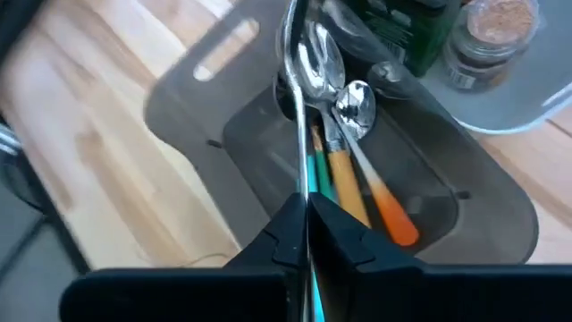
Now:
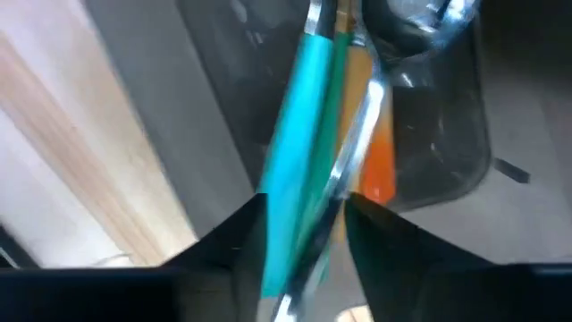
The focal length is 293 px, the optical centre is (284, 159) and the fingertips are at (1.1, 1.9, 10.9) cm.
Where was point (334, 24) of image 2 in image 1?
[313, 145]
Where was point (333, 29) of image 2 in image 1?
[313, 149]
